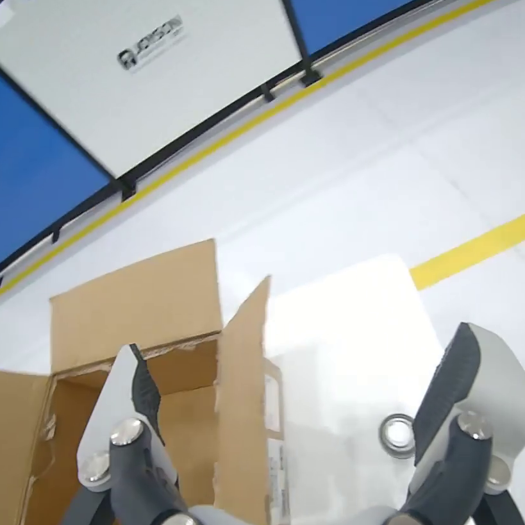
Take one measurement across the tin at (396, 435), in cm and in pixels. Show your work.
Physical size ~ 5.1 cm
Edge pixels: (396, 413), (396, 458)
Size in pixels = 458 - 413 = 45 px
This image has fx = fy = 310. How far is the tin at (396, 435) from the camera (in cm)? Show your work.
Distance from the camera = focal length * physical size / size in pixels = 310 * 5.1 / 45 = 35.1 cm
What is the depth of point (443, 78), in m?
1.54
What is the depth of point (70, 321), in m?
0.44
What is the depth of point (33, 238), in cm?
220.5
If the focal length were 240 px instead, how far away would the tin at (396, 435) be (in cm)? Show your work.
Distance from the camera = focal length * physical size / size in pixels = 240 * 5.1 / 45 = 27.2 cm
